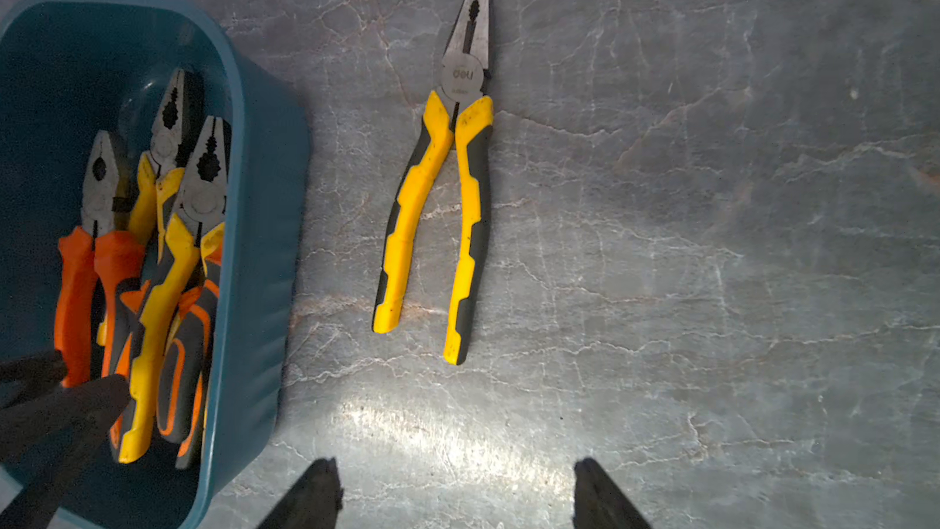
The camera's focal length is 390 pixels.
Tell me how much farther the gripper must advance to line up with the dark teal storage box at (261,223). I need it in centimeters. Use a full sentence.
Measured along the approach axis, the fingertips are short of the dark teal storage box at (261,223) by 11.3 centimeters.

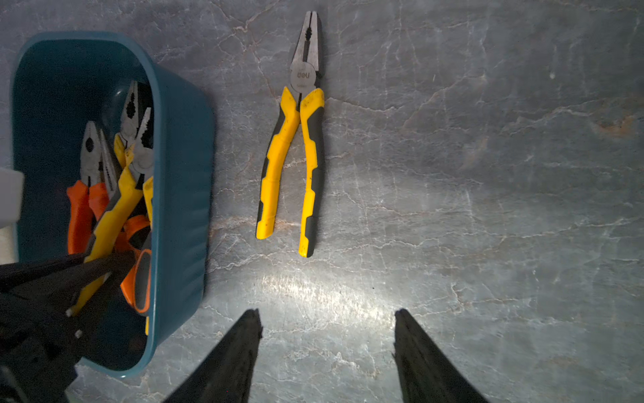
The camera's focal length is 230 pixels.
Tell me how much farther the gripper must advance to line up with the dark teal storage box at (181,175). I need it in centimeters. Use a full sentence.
Measured along the approach axis, the fingertips are short of the dark teal storage box at (181,175) by 10.0 centimeters.

